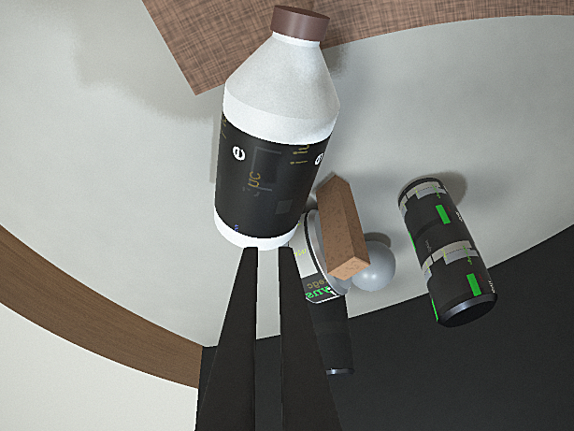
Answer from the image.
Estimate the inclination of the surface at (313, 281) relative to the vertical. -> 63 degrees
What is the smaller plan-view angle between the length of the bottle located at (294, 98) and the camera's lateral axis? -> 77 degrees
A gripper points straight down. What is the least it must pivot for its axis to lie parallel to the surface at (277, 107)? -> 55 degrees
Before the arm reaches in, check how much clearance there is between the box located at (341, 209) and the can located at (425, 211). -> 55 millimetres
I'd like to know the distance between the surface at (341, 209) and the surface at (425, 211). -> 79 millimetres
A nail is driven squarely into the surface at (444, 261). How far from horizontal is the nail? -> 0 degrees
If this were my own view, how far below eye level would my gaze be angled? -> 43 degrees
